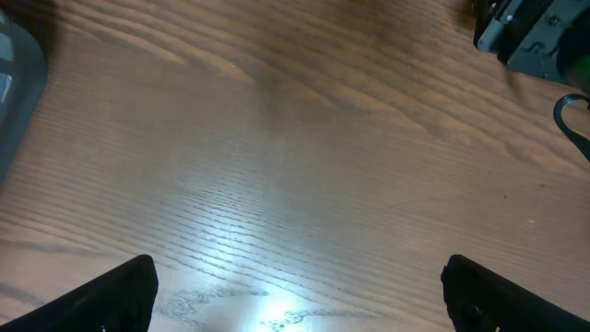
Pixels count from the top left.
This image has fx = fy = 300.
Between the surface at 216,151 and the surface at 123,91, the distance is nine centimetres.
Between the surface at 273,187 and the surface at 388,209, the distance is eleven centimetres.
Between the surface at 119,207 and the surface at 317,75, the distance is twenty-one centimetres.
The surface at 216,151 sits twenty-six centimetres from the camera.
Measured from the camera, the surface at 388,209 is twenty-eight centimetres away.
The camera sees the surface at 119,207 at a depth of twenty-six centimetres.
